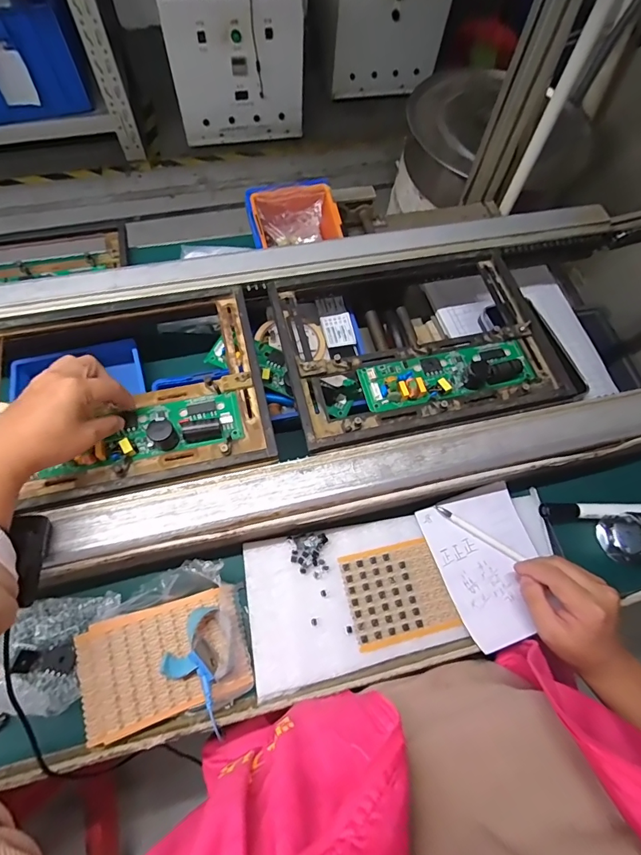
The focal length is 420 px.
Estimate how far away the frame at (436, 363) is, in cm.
47.4
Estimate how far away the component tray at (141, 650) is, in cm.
36.3
